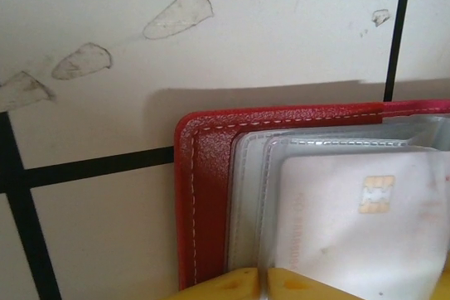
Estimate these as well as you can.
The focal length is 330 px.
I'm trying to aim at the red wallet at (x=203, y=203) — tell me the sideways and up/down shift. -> Just 1.4 centimetres to the left and 2.9 centimetres up.
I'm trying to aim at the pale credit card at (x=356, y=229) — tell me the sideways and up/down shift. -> Just 2.7 centimetres to the right and 1.5 centimetres up.
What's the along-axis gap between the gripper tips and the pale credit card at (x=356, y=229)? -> 0.6 centimetres from the fingertips.
